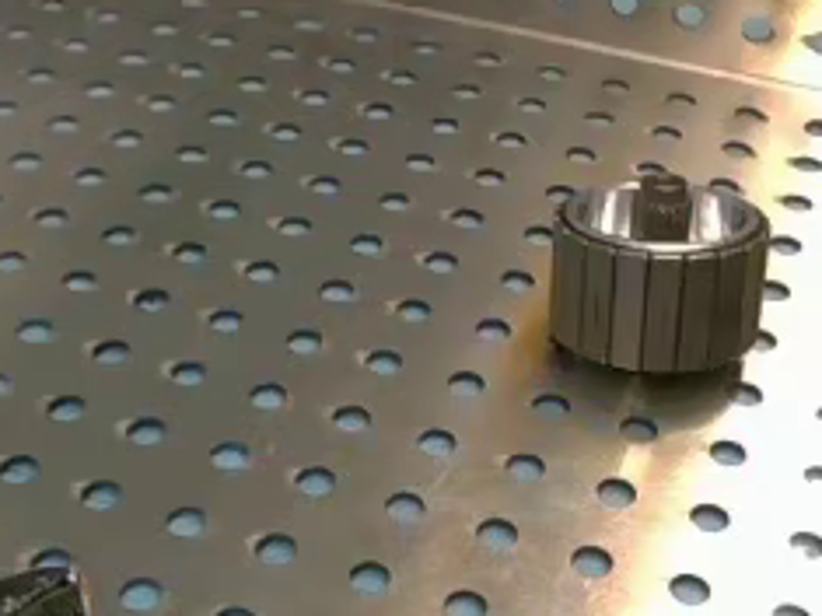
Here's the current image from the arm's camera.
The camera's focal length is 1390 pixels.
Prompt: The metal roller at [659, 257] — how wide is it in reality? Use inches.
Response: 1.4

